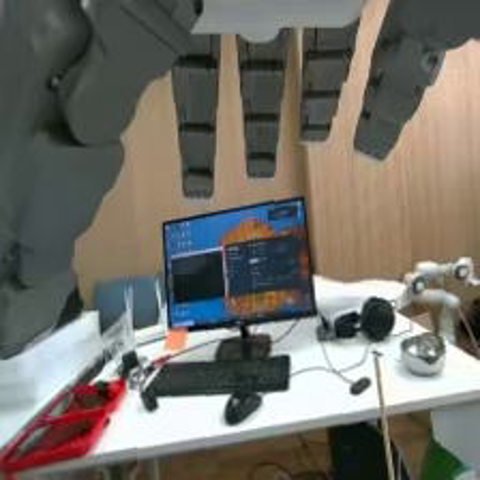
Name the wider object in real life: the metal bowl at column 423, row 354 or the monitor.
1) the monitor
2) the metal bowl
1
In the frame, is the monitor to the right or to the left of the metal bowl at column 423, row 354?
1) right
2) left
2
Which way does the metal bowl at column 423, row 354 have to go in the picture to reach the monitor? Up or down?
1) down
2) up
2
